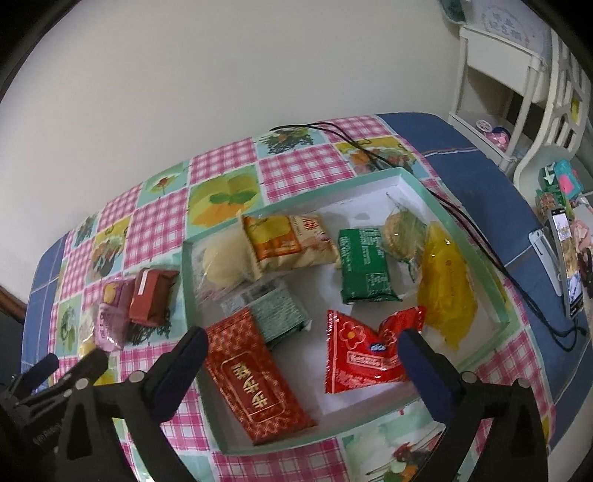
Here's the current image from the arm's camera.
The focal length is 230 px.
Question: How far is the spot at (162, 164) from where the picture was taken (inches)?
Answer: It's about 14.3 inches away.

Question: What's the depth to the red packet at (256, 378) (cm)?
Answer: The depth is 16.1 centimeters.

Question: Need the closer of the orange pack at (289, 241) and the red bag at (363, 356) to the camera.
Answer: It's the red bag.

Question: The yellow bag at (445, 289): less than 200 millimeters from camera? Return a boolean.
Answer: True

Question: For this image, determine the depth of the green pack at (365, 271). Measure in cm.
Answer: 19.5 centimeters or so.

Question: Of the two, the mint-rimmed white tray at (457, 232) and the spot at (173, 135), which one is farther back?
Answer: The spot at (173, 135) lies farther out.

